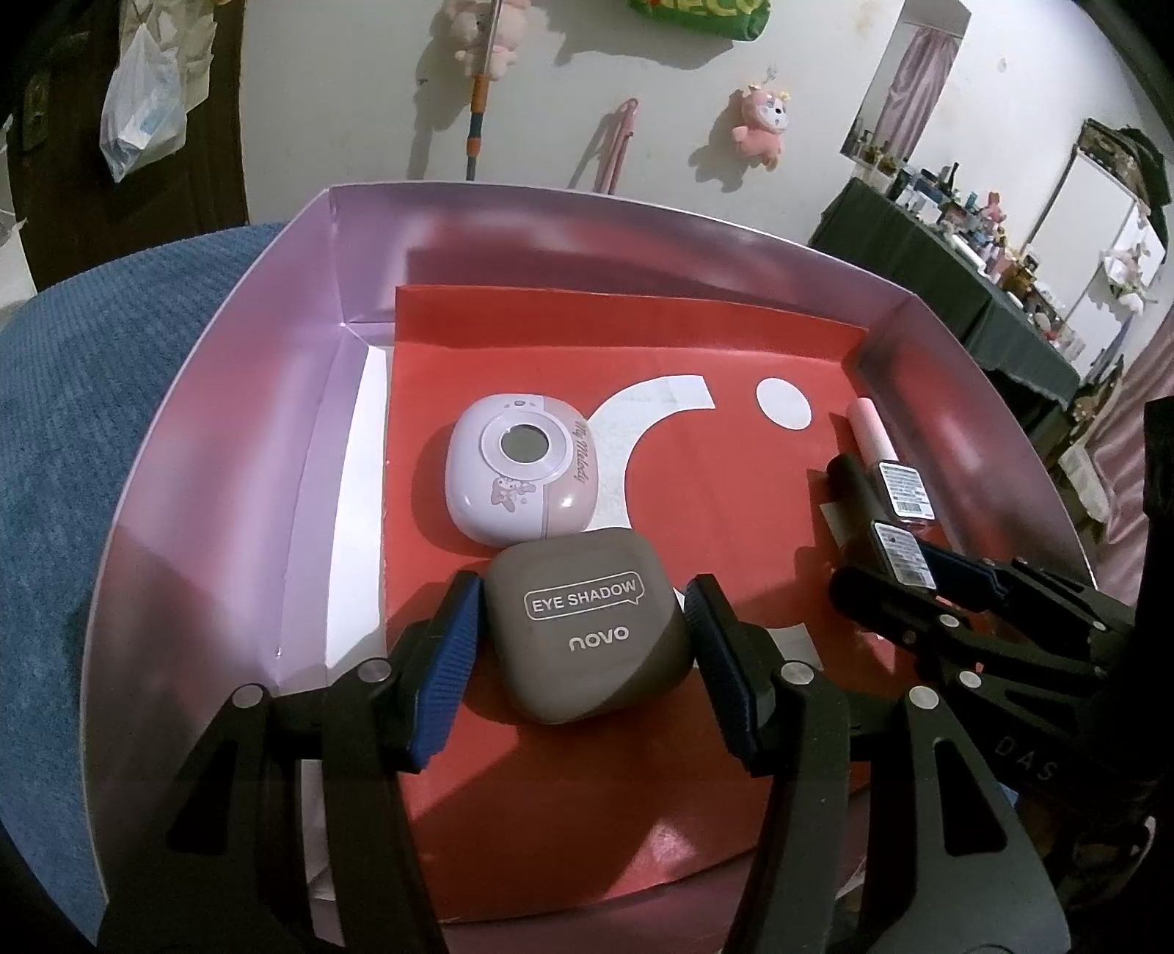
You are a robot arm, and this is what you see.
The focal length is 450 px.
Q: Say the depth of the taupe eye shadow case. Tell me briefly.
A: Looks like 10.1 cm.
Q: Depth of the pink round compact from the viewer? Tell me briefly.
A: 12.6 cm from the camera.
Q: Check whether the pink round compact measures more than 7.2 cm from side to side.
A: Nope.
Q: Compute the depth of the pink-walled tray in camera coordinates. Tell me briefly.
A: 8.5 cm.
